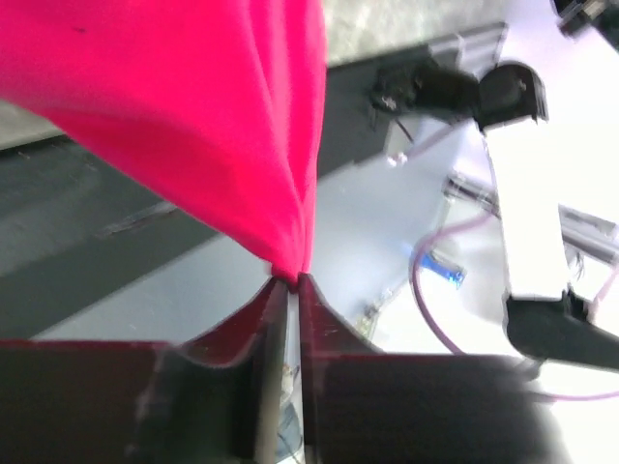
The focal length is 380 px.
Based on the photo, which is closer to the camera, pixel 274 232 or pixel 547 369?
pixel 547 369

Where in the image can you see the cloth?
(204, 116)

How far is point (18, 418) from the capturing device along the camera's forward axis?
0.030 m

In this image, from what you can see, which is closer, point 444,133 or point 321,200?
point 321,200

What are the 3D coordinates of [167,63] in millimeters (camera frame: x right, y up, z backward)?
(-62, 76, -167)

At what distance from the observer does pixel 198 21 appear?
171 millimetres

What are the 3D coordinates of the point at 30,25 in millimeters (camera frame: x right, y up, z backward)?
(-114, 86, -154)

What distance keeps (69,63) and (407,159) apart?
18.69 inches

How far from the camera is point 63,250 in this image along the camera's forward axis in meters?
0.231

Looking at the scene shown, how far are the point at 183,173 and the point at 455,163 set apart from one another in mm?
683

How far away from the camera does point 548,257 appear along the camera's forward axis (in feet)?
1.338

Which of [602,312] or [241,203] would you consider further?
[602,312]

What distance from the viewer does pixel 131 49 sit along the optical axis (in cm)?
16.5

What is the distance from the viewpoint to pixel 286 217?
0.151 meters

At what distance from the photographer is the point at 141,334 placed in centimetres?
32.4

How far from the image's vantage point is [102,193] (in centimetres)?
23.1

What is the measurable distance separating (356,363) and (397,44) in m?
0.432

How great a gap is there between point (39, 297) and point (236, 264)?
0.566 ft
